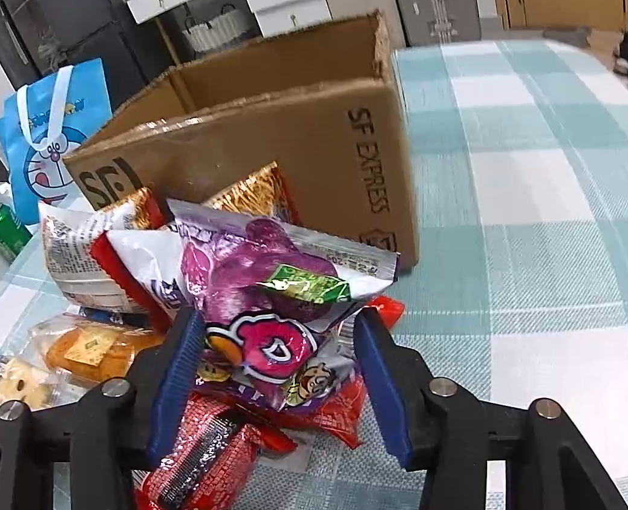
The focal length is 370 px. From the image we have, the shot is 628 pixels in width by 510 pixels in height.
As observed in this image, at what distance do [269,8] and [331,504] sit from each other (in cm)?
199.8

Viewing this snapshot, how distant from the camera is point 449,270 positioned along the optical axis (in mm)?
181

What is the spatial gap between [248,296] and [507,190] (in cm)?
17.8

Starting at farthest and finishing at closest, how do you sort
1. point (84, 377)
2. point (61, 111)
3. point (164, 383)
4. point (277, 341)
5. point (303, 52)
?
point (61, 111) → point (303, 52) → point (84, 377) → point (277, 341) → point (164, 383)

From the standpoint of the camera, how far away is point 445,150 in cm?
24.8

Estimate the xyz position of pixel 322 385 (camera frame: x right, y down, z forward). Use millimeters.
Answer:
(3, 42, 114)

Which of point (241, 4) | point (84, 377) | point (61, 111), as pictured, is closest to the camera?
point (84, 377)

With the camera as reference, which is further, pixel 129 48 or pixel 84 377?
pixel 129 48

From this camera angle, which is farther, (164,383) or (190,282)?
(190,282)

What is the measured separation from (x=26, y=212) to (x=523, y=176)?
68.4 centimetres

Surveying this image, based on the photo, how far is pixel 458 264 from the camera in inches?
7.14

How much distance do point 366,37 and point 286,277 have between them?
204 mm

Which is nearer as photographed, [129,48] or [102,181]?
[102,181]

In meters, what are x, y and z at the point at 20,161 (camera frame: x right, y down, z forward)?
(-0.483, -0.146, 0.459)

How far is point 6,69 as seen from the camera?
1.99 m

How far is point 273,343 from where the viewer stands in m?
0.10

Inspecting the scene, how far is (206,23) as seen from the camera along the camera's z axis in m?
1.66

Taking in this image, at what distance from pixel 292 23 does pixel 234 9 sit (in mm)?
384

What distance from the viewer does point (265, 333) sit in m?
0.10

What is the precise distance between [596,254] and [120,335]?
9.61 inches

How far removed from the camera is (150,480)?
11.6 cm

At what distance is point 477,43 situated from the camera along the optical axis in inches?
14.96

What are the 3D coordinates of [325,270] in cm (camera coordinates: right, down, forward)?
(0.3, 0.4, 10.7)
